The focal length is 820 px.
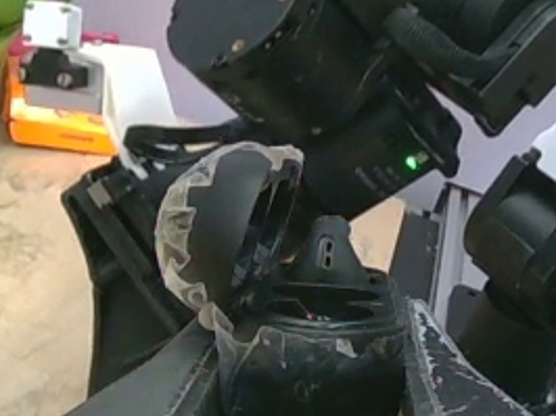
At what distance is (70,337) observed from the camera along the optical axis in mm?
474

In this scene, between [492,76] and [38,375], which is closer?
[492,76]

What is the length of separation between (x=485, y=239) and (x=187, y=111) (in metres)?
0.401

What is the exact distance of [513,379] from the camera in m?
0.484

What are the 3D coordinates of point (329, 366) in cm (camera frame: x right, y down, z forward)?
(0.7, 2.0, 10.2)

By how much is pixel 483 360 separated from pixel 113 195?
0.266m

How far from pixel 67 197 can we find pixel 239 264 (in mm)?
252

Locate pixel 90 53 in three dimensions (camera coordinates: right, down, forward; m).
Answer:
(-0.076, -0.064, 0.343)

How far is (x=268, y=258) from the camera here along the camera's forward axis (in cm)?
11.5

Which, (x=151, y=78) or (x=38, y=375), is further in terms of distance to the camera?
(x=38, y=375)

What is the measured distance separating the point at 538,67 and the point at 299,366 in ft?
0.773

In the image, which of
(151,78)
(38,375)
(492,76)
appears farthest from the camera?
(38,375)

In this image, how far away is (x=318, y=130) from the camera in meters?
0.292

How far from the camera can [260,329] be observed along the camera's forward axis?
10.7 cm

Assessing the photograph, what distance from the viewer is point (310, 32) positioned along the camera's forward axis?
26.4cm

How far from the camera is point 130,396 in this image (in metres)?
0.098

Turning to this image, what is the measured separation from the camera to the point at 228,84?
10.69 inches

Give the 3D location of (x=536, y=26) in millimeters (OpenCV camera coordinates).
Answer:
(96, -68, 294)

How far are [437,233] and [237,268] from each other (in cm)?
62.5

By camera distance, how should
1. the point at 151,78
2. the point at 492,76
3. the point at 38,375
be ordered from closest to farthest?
1. the point at 492,76
2. the point at 151,78
3. the point at 38,375

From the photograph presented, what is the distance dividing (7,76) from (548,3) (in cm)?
48.2

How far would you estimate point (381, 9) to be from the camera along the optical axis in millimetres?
283
